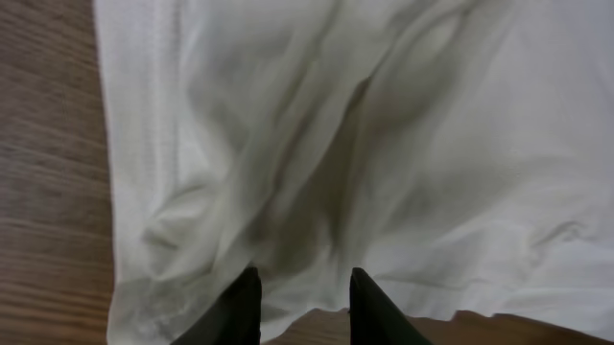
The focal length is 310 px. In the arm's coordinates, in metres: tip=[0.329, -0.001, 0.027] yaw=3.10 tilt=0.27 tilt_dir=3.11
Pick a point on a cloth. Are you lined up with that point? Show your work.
Cloth: pixel (371, 134)
Going straight down, the gripper lands at: (281, 219)
Error right in the image ≈ 0.038 m
Error up in the image ≈ 0.032 m
Image right, in the arm's axes = (cos(yaw), sin(yaw)) = (cos(3.10), sin(3.10)) = (-0.999, 0.042)
Image up, in the arm's axes = (-sin(yaw), cos(yaw)) = (-0.042, -0.999)
Move = error right × image right + error up × image up = 0.038 × (-0.999, 0.042) + 0.032 × (-0.042, -0.999) = (-0.039, -0.030) m
Goal = tip + move = (0.329, -0.001) + (-0.039, -0.030) = (0.290, -0.031) m
Length of the move = √((-0.039)² + (-0.030)²) = 0.049 m
Lined up (within 0.02 m)? 0.049 ≥ 0.02, so no
